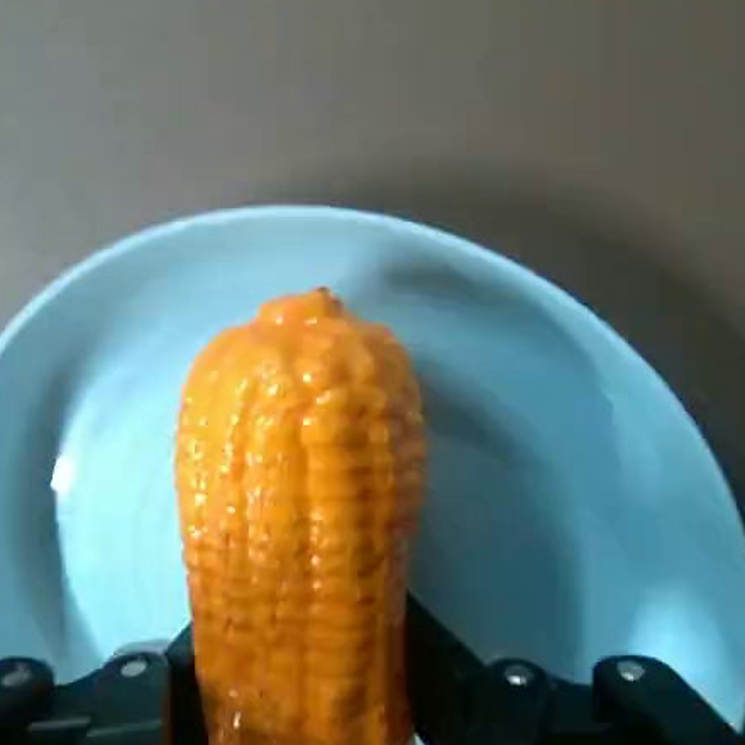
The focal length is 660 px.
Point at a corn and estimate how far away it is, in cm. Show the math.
Position in the image: (302, 429)
Edge pixels: (183, 533), (410, 533)
Span in the image = 410 - 183 = 227 px
True span ≈ 3.6 cm
Distance = focal length · true span / span in the image = 660 · 3.6 / 227 = 10.5 cm
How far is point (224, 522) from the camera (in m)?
0.099
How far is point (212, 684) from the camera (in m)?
0.107
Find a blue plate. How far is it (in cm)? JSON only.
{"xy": [581, 535], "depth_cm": 14.4}
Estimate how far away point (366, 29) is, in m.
0.128
